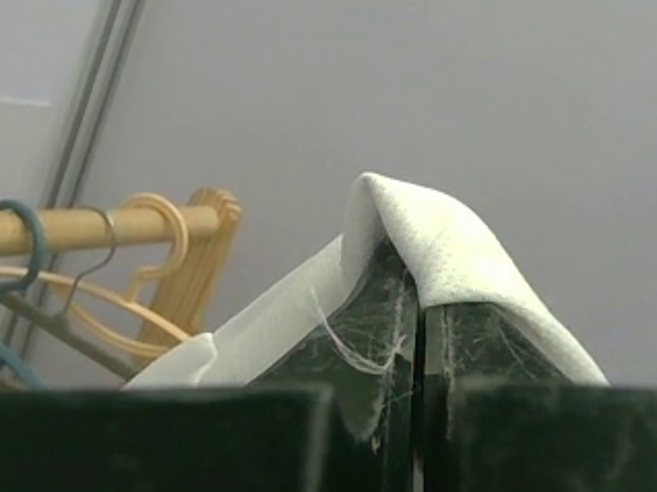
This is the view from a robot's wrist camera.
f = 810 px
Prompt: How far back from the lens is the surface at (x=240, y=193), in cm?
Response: 87.9cm.

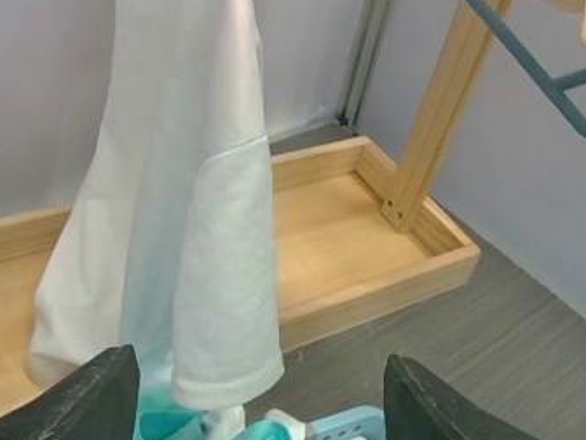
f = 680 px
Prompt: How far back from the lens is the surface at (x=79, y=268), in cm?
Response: 61.4cm.

